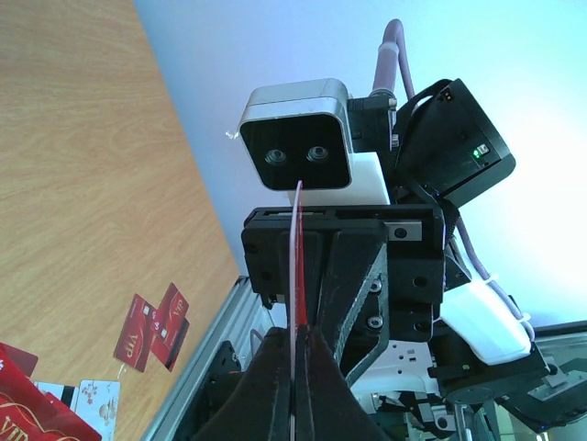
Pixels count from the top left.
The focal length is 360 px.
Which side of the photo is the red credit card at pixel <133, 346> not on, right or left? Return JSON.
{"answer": "right"}
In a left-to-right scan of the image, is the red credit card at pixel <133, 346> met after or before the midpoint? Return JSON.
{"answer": "before"}
